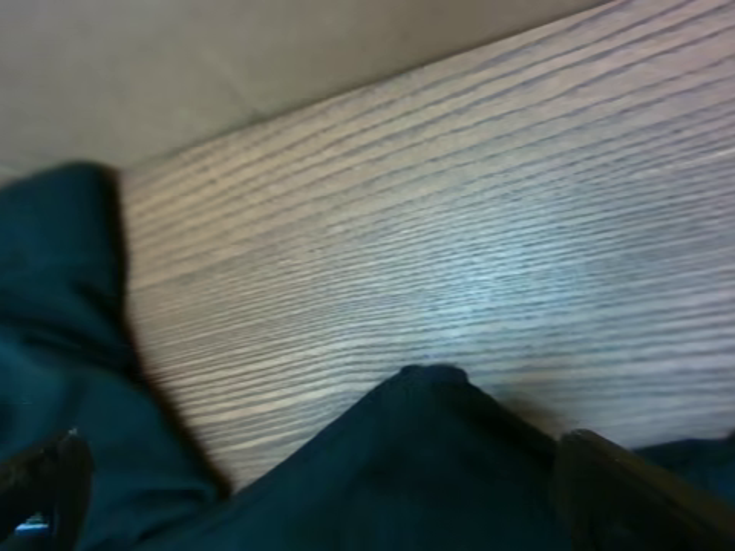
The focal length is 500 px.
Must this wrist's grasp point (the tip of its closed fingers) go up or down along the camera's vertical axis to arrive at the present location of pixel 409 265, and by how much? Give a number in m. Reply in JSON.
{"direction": "up", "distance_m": 0.039}

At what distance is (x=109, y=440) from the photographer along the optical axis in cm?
23.7

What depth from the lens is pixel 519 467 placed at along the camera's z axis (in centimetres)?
20.1

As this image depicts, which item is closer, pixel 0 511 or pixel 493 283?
pixel 0 511

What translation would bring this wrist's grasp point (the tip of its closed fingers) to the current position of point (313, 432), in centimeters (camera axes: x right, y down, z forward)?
(-1.7, 4.1, 14.4)

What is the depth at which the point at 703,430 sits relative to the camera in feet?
0.649

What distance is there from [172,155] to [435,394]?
0.677 feet

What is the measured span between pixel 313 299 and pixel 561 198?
0.406 ft

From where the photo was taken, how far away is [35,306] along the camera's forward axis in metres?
0.251

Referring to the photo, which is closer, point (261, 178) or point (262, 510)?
point (262, 510)

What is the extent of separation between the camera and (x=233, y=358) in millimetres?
257

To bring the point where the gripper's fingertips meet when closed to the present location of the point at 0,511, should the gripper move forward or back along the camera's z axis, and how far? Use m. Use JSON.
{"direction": "back", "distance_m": 0.029}

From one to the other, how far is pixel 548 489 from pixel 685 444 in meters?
0.053

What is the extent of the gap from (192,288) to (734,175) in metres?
0.255

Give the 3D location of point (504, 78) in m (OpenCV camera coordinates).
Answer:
(0.065, -0.094, 0.243)

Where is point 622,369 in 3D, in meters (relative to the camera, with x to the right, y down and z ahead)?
(0.102, 0.038, 0.209)

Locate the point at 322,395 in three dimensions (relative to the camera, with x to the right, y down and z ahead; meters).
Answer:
(-0.022, 0.058, 0.240)

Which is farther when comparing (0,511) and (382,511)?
(382,511)

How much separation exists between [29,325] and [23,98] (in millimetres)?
115

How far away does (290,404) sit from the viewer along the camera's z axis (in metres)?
0.244

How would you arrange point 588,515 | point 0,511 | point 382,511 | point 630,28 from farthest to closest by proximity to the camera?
point 630,28 → point 382,511 → point 588,515 → point 0,511

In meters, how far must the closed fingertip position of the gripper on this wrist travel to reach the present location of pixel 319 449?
0.137

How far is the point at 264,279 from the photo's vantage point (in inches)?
10.22

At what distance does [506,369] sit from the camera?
220 millimetres

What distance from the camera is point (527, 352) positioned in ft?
0.719

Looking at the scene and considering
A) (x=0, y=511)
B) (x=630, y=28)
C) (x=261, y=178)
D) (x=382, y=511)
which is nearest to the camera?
(x=0, y=511)

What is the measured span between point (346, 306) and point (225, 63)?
0.128m
